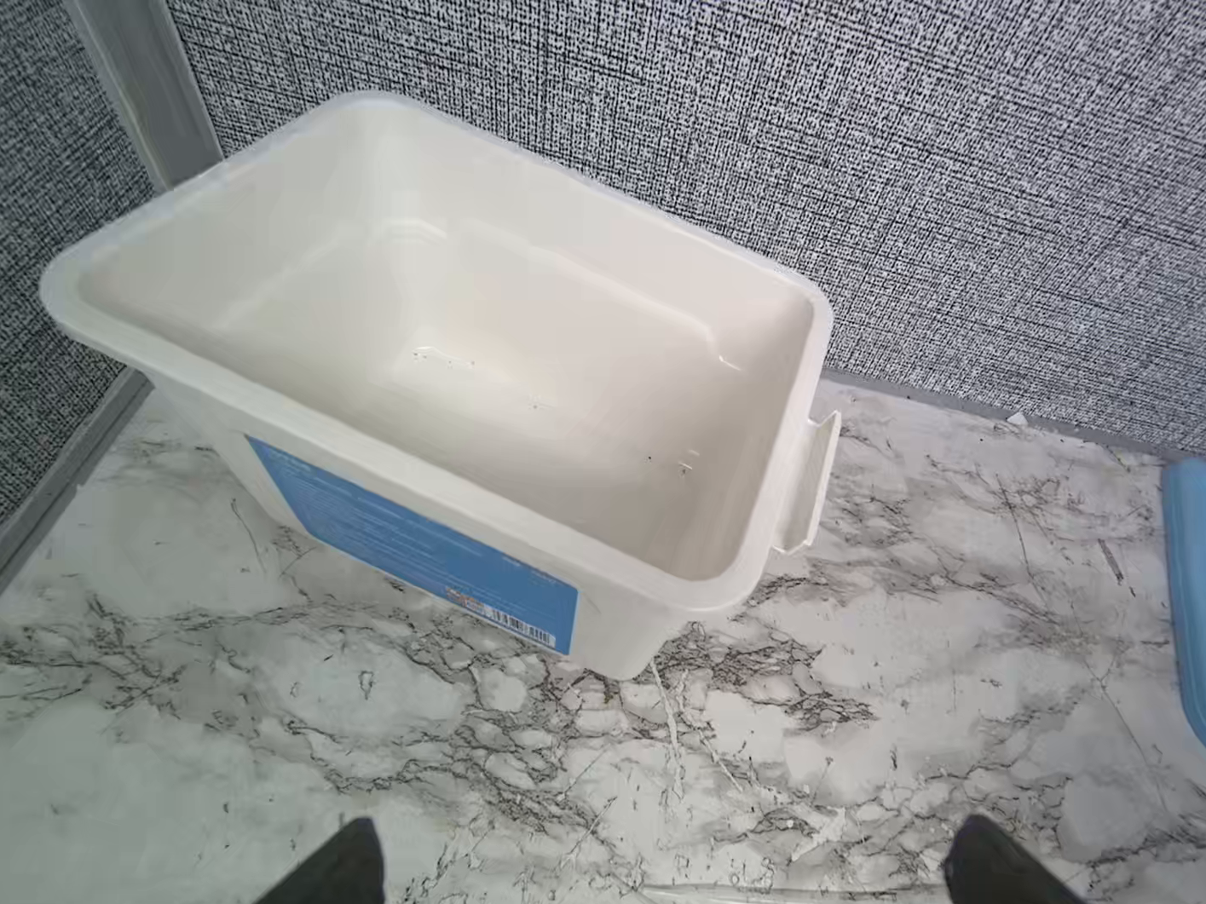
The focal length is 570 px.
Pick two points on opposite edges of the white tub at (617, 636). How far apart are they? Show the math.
Physical span ≈ 34.9 cm
Opposite edges: (126, 216), (817, 526)
Span in the image = sqrt((817 - 126)^2 + (526 - 216)^2) = 757 px
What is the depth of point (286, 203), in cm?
32.6
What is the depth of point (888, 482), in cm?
52.7
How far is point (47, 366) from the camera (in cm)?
41.3
